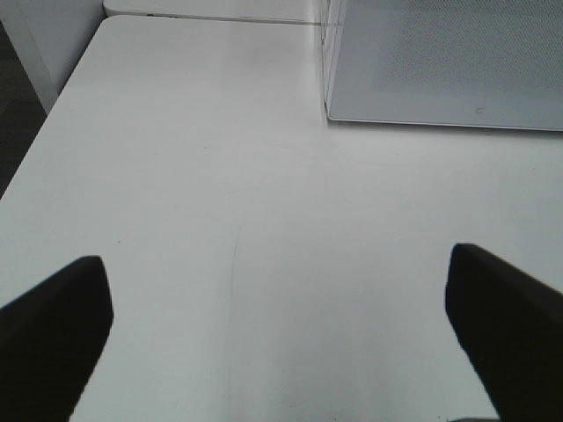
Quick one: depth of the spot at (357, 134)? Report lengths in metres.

0.539

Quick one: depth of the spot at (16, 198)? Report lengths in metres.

0.461

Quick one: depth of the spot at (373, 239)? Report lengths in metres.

0.439

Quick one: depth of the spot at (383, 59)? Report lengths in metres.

0.459

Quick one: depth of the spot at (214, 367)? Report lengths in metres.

0.353

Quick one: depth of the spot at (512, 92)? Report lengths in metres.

0.490

